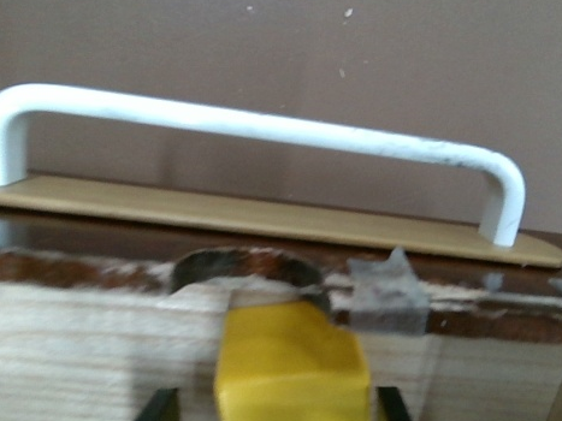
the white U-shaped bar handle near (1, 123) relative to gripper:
3 in left / 4 in up / 1 in back
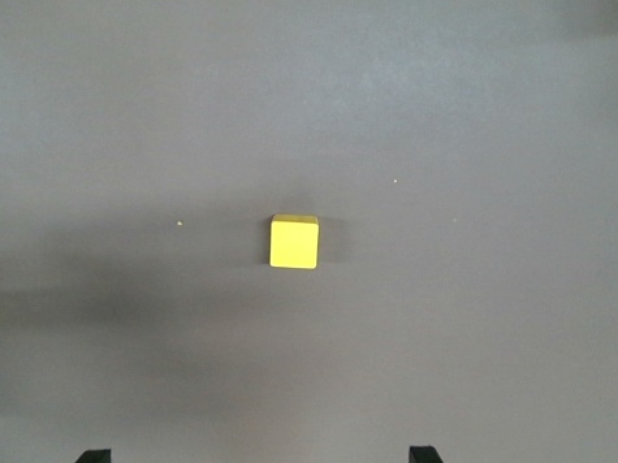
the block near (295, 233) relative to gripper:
1 in right / 2 in up / 15 in forward
